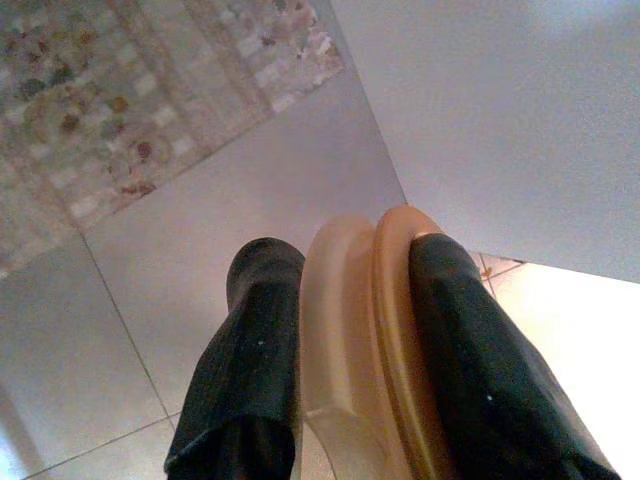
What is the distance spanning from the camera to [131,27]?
1.927ft

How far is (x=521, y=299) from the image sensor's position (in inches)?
28.23

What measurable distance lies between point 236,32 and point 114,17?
17.5cm

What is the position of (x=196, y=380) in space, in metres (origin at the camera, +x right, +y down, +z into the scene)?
(-0.019, 0.021, 0.061)

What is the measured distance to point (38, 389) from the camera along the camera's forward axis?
0.665 meters

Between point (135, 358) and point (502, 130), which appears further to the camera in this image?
point (135, 358)

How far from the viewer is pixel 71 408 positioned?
672mm

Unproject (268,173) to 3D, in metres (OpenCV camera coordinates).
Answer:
(-0.085, -0.101, 0.630)

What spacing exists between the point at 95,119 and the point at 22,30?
6.01 inches

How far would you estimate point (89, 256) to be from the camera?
64.0 cm

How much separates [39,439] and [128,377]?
181mm

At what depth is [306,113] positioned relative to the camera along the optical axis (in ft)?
2.034

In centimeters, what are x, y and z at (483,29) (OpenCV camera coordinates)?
(11.1, -14.6, 28.2)

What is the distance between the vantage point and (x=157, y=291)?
655mm

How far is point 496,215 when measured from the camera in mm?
378

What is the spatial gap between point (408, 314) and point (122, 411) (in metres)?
0.755

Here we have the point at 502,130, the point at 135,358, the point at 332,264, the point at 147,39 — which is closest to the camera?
the point at 332,264

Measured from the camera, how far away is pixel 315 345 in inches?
2.59

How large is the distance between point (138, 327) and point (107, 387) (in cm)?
11.7

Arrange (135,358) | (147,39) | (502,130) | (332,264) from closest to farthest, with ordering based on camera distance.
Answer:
(332,264) → (502,130) → (147,39) → (135,358)

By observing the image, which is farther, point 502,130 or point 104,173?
point 104,173

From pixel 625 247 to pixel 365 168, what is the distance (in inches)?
16.77

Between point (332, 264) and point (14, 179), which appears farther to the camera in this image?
point (14, 179)
